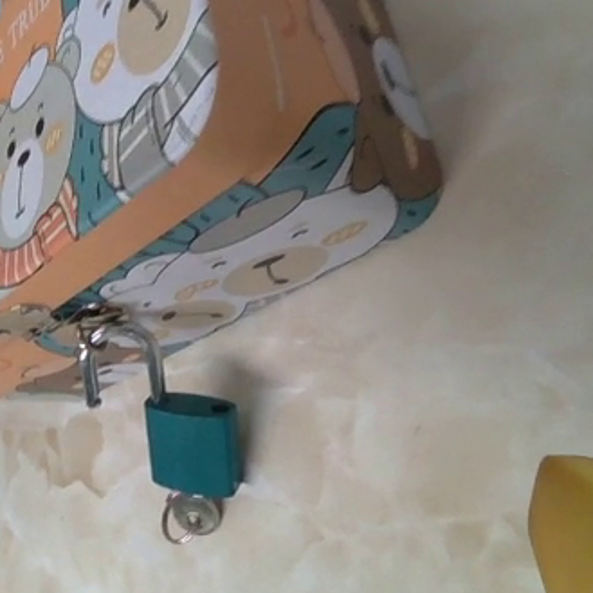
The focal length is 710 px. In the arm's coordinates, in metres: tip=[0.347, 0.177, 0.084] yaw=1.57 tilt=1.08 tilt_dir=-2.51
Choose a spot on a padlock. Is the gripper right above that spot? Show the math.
Padlock: at (193, 438)
Going straight down, the gripper lands at: (506, 484)
Offset right in the image ≈ -0.073 m
Offset up in the image ≈ 0.012 m
Image right, in the arm's axes = (cos(yaw), sin(yaw)) = (cos(1.57), sin(1.57)) = (0.001, 1.000)
Image up, in the arm's axes = (-sin(yaw), cos(yaw)) = (-1.000, 0.001)
Move = offset right × image right + offset up × image up = -0.073 × (0.001, 1.000) + 0.012 × (-1.000, 0.001) = (-0.012, -0.073) m
Target = tip + move = (0.347, 0.177) + (-0.012, -0.073) = (0.335, 0.104) m
Length of the move = √((-0.012)² + (-0.073)²) = 0.074 m
Lined up (within 0.02 m)? 0.074 ≥ 0.02, so no
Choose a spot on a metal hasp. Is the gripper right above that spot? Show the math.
Metal hasp: at (58, 323)
Going straight down, the gripper lands at: (506, 484)
Offset right in the image ≈ -0.079 m
Offset up in the image ≈ 0.038 m
Image right, in the arm's axes = (cos(yaw), sin(yaw)) = (cos(1.57), sin(1.57)) = (0.001, 1.000)
Image up, in the arm's axes = (-sin(yaw), cos(yaw)) = (-1.000, 0.001)
Move = offset right × image right + offset up × image up = -0.079 × (0.001, 1.000) + 0.038 × (-1.000, 0.001) = (-0.038, -0.079) m
Target = tip + move = (0.347, 0.177) + (-0.038, -0.079) = (0.309, 0.098) m
Length of the move = √((-0.038)² + (-0.079)²) = 0.088 m
Lined up (within 0.02 m)? 0.088 ≥ 0.02, so no
